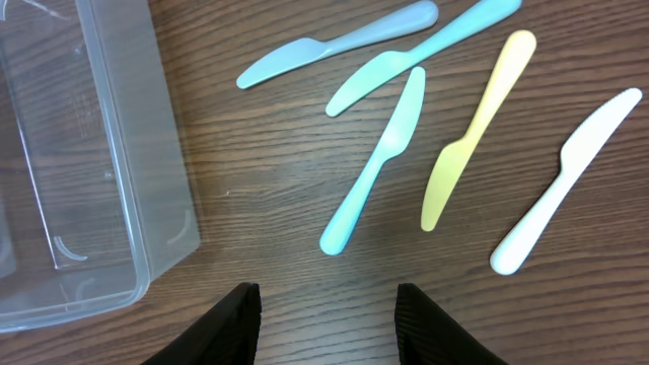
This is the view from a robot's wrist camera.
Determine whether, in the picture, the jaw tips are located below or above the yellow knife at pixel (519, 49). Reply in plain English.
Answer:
The jaw tips appear below the yellow knife at pixel (519, 49) in the picture.
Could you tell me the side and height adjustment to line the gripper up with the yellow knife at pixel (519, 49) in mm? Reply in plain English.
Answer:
I'd say 152 mm to the right and 59 mm up.
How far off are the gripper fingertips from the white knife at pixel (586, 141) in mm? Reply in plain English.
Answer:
268 mm.
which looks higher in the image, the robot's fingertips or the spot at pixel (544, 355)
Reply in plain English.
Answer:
In the image, the robot's fingertips appear higher than the spot at pixel (544, 355).
